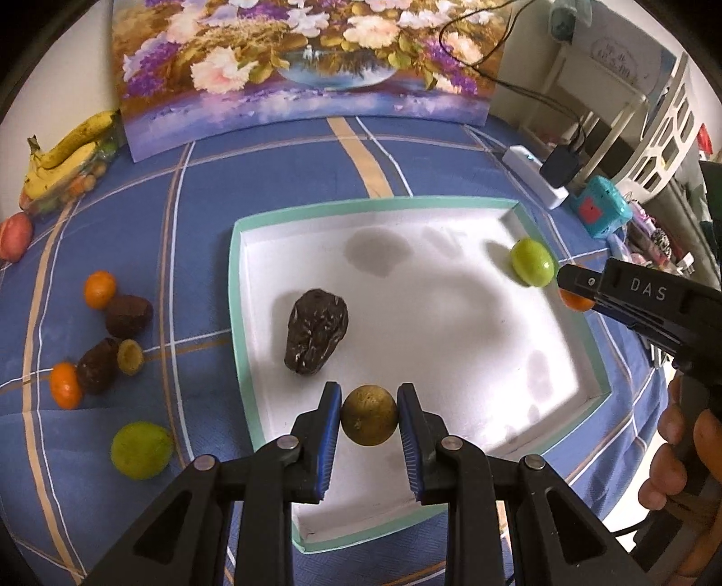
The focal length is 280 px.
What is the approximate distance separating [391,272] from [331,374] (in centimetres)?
9.6

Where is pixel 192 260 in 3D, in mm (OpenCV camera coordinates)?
(-147, -48, 200)

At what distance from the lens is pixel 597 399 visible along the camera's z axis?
0.191m

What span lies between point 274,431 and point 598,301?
0.235 m

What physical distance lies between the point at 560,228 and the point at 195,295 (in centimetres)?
43.6

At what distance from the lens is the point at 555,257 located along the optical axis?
0.233 m

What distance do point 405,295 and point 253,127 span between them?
31.7 centimetres

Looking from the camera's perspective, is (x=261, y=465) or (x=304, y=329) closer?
(x=261, y=465)

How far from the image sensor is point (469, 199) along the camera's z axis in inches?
9.58

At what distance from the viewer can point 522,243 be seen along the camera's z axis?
8.93 inches

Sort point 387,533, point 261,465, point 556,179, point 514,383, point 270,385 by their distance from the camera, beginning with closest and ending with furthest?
point 261,465 < point 387,533 < point 270,385 < point 514,383 < point 556,179

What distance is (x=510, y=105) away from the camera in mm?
433

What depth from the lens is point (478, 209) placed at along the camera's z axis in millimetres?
258

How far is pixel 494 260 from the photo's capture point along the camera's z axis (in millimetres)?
251

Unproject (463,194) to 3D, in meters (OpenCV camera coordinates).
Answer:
(0.114, -0.142, 0.284)

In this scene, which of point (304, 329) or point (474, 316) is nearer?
point (304, 329)

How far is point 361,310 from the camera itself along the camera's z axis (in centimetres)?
20.5

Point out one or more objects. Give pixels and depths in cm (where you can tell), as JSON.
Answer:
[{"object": "green fruit", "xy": [533, 263], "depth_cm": 22.1}, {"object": "dark wrinkled fruit", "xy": [316, 331], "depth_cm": 16.5}, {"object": "halved fruit", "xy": [130, 357], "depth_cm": 14.5}, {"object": "white tray", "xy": [246, 388], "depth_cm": 14.7}, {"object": "flower painting", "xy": [307, 68]}, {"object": "peach", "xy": [16, 230]}]
